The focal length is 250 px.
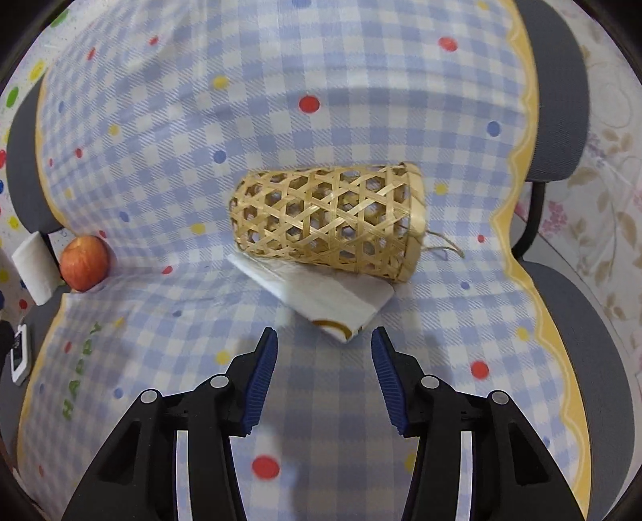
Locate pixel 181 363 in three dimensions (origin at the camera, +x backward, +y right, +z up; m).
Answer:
(-0.148, -0.102, -0.065)

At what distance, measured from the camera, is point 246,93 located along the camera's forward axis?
5.78 inches

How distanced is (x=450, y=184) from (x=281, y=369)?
0.209 metres

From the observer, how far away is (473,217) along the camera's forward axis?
21.8 centimetres

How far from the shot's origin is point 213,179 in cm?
19.5

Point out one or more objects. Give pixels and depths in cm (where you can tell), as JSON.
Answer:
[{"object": "blue-and-white checked cloth", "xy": [321, 120], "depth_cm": 16.5}, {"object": "grey office chair", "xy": [562, 120]}]

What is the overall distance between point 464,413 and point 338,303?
0.366 ft

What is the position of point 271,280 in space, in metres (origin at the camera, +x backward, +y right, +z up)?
(-0.177, -0.038, -0.006)

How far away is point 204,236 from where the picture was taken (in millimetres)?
237

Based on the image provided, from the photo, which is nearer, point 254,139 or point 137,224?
point 254,139

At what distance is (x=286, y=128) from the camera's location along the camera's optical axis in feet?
0.555

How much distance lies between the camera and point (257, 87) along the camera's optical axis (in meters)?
0.144

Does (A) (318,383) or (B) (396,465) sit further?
(A) (318,383)

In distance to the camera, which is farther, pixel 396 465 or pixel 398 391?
pixel 396 465

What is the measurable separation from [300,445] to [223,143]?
8.86 inches

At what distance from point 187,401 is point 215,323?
107 millimetres

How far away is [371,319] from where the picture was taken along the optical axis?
6.83 inches

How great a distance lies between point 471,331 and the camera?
16.1 centimetres
